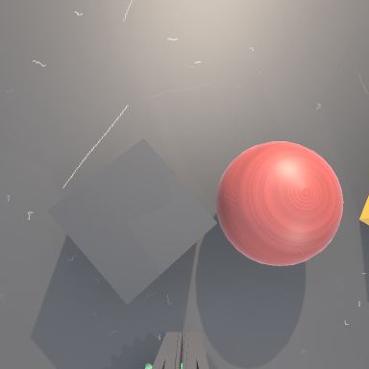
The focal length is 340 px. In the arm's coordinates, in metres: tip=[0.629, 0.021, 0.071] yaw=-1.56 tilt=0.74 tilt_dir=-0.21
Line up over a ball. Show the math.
Ball: at (279, 203)
Going straight down, the gripper lands at: (173, 319)
Gap right in the picture ≈ 0.034 m
Gap up in the picture ≈ 0.050 m
Picture right, in the arm's axes = (cos(yaw), sin(yaw)) = (cos(-1.56), sin(-1.56)) = (0.011, -1.000)
Picture up, in the arm's axes = (-sin(yaw), cos(yaw)) = (1.000, 0.011)
Move = gap right × picture right + gap up × picture up = 0.034 × (0.011, -1.000) + 0.050 × (1.000, 0.011) = (0.050, -0.033) m
New position = tip + move = (0.629, 0.021) + (0.050, -0.033) = (0.679, -0.012) m
Length of the move = √(0.050² + (-0.033)²) = 0.060 m
Lined up before the move (within 0.02 m)? 0.060 ≥ 0.02, so no
